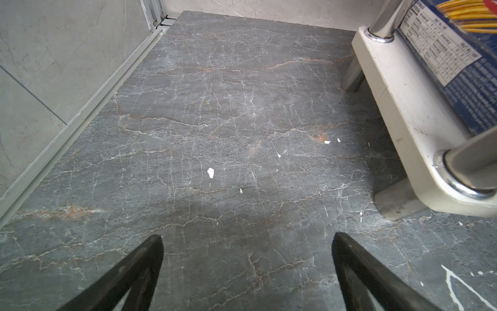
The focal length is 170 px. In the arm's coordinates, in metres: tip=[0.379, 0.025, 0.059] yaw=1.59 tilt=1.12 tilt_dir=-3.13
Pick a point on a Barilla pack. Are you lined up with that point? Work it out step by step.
Barilla pack: at (447, 30)
Going straight down, the gripper lands at: (245, 260)
Error right in the image: about 0.164 m
Error up in the image: about 0.138 m
Image right, in the arm's axes = (cos(yaw), sin(yaw)) = (cos(1.59), sin(1.59)) = (-0.019, 1.000)
Image up, in the arm's axes = (-sin(yaw), cos(yaw)) = (-1.000, -0.019)
Move = error right * image right + error up * image up = 0.164 * (-0.019, 1.000) + 0.138 * (-1.000, -0.019) = (-0.141, 0.161) m
New position = tip + move = (0.379, 0.025) + (-0.141, 0.161) = (0.238, 0.186) m
Length of the move = sqrt((-0.141)^2 + 0.161^2) = 0.214 m
Lined up (within 0.02 m)? 0.214 >= 0.02, so no
